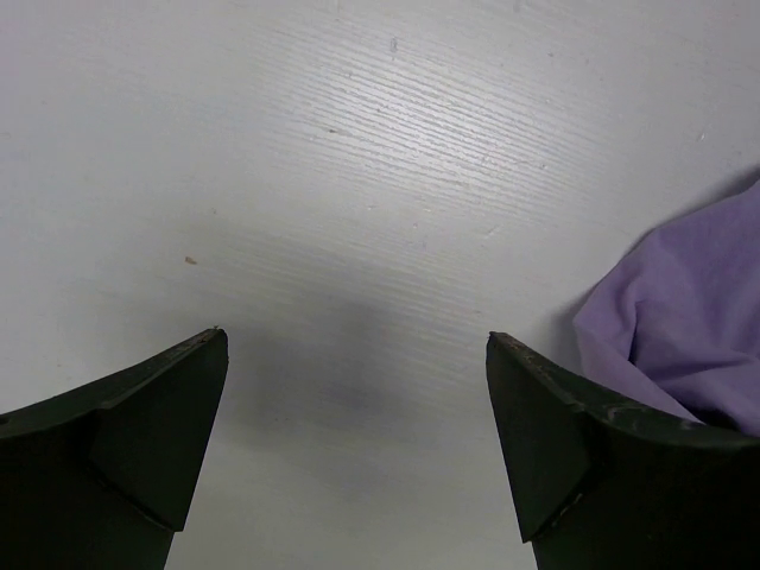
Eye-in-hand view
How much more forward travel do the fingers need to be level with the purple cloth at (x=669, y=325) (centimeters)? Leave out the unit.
6.6
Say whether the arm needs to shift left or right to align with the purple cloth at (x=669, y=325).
right
